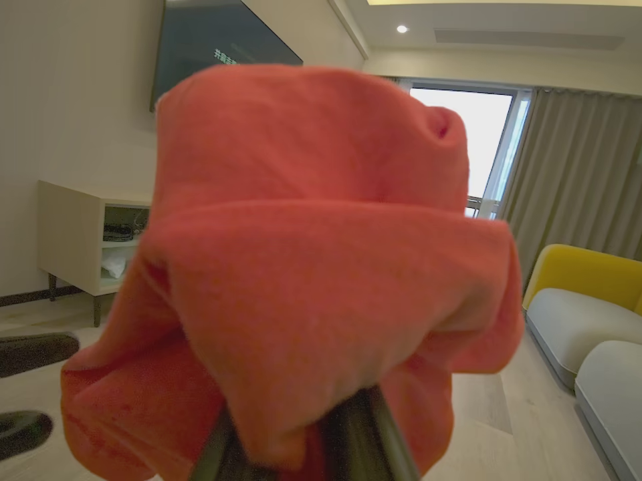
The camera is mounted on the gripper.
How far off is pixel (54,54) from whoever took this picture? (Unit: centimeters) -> 112 centimeters.
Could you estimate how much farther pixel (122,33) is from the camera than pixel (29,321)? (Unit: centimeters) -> 17 centimeters.
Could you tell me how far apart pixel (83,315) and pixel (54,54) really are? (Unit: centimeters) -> 99 centimeters.
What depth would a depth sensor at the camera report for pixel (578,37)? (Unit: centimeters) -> 274 centimeters.
